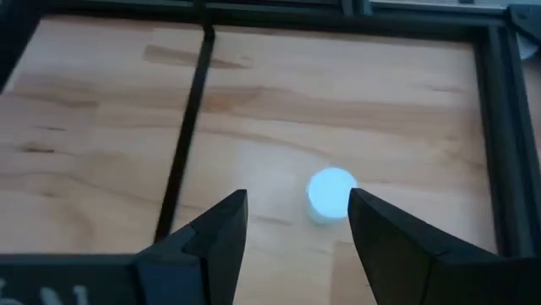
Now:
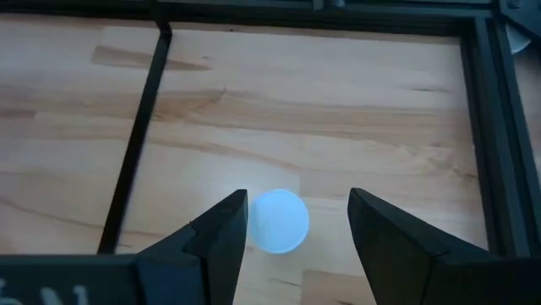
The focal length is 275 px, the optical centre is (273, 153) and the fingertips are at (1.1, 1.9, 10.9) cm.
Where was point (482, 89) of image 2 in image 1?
[492, 90]
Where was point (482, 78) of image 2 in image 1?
[493, 81]
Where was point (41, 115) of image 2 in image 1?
[104, 106]
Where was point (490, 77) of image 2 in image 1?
[500, 80]
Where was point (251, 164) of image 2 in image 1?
[286, 152]
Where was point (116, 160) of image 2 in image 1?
[170, 145]
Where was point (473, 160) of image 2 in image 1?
[483, 153]
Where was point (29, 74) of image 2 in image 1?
[89, 70]
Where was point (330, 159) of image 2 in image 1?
[356, 149]
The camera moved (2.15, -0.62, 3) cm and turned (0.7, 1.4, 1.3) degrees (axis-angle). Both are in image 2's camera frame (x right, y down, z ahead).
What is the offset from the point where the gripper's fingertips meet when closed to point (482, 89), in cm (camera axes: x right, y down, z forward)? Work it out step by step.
Same point in image 1: (492, 90)
Lens distortion: small
With the camera's turn undone = (492, 90) rotated by (-0.7, -1.4, -1.3) degrees = (479, 90)
Parallax in x = 479 - 482 = -3 px, too small to triangulate
Depth ≈ 18.6 cm
Right of the camera ≈ 14.3 cm
Down from the camera ≈ -4.4 cm
From the fingertips = (right, down, depth) - fingertips = (14.3, -4.4, 18.6) - (1.1, 1.9, 10.9) = (13.2, -6.3, 7.7) cm
Between the fingers? no
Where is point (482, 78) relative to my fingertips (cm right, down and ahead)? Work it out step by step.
Same point in image 1: (493, 81)
Lens distortion: small
With the camera's turn undone = (493, 81) rotated by (-0.7, -1.4, -1.3) degrees = (480, 81)
Parallax in y = 81 - 78 = 3 px, too small to triangulate
Depth ≈ 18.7 cm
Right of the camera ≈ 14.4 cm
Down from the camera ≈ -5.2 cm
From the fingertips = (right, down, depth) - fingertips = (14.4, -5.2, 18.7) - (1.1, 1.9, 10.9) = (13.3, -7.1, 7.8) cm
Between the fingers? no
